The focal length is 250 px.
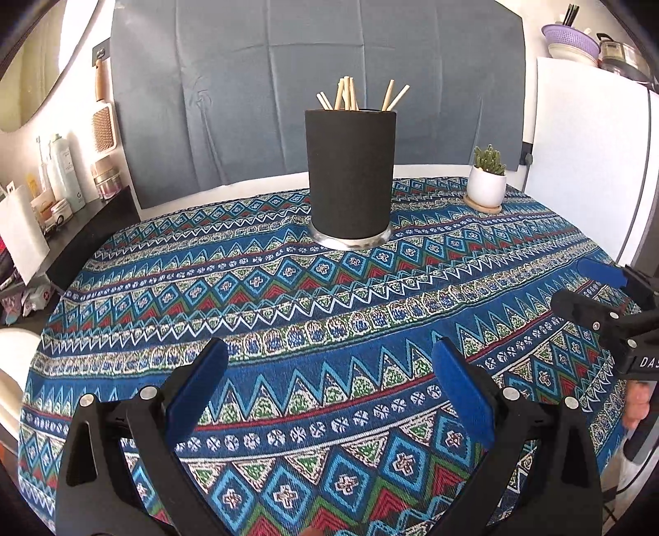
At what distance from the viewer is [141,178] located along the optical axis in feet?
1.524

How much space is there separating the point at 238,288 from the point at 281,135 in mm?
399

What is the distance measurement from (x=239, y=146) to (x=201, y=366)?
0.533 m

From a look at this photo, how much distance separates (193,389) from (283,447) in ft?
0.313

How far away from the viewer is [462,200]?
0.442 metres

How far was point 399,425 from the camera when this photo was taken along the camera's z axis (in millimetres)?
143

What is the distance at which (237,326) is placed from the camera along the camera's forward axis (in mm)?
217

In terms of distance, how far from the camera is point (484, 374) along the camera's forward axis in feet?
0.248

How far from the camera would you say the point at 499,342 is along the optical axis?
184 millimetres

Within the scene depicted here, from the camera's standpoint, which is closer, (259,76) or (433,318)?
(433,318)

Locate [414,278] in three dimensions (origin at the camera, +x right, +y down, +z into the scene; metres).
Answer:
(0.093, 0.011, 0.263)

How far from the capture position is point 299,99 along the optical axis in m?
0.458

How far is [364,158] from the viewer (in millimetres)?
250

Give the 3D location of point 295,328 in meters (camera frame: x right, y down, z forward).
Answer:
(-0.028, 0.050, 0.209)

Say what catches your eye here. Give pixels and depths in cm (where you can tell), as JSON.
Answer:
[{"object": "grey backdrop", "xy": [313, 83], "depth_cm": 44.0}, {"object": "white board", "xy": [585, 157]}, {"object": "black cylindrical holder", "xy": [349, 173], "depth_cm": 26.0}, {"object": "white pot", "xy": [487, 182], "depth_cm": 37.1}]

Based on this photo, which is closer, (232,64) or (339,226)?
(339,226)

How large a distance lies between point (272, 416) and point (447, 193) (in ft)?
1.607

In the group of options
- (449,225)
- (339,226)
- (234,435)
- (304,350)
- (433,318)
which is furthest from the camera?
(449,225)
